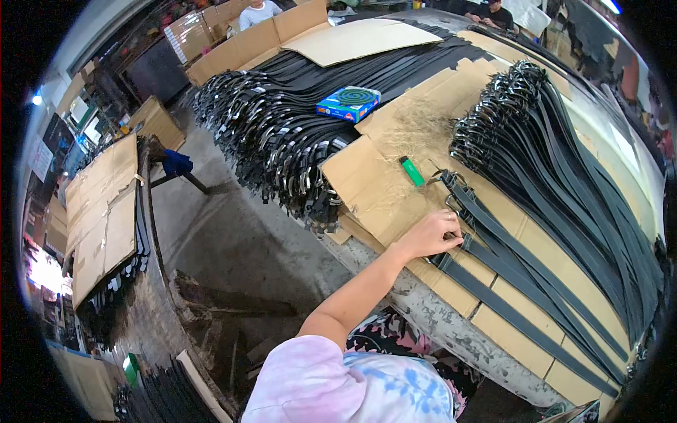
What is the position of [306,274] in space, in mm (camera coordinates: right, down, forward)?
(-265, 395, 1245)

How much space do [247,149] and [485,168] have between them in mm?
600

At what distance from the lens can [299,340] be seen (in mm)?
248

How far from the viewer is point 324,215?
1.543 ft

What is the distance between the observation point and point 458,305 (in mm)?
361

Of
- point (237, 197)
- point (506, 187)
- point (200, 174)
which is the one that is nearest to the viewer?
point (506, 187)

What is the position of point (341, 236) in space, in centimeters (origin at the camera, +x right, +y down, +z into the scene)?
(-2.0, 6.0, 46.3)

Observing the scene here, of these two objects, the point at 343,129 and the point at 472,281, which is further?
the point at 343,129

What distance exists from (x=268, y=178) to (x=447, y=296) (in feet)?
1.520

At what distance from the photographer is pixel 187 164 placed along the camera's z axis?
4.123 feet

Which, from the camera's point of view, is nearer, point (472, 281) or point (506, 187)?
point (472, 281)

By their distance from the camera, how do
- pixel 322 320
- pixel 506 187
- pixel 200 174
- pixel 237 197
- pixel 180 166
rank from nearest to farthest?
1. pixel 322 320
2. pixel 506 187
3. pixel 180 166
4. pixel 237 197
5. pixel 200 174

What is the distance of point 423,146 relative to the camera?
0.508 meters

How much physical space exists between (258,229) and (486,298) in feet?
4.635

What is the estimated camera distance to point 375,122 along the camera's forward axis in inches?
19.96

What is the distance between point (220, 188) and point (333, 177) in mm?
1689

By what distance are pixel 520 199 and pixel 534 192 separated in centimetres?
4.7

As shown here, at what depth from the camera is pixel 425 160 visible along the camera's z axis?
0.498 meters

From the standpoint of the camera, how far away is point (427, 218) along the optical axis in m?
0.394

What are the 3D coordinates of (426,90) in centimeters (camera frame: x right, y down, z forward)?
(23.3, -36.7, 57.0)

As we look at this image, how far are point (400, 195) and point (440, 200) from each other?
0.316 ft

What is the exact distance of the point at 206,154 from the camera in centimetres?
202.1

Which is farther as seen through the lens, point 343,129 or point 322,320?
point 343,129
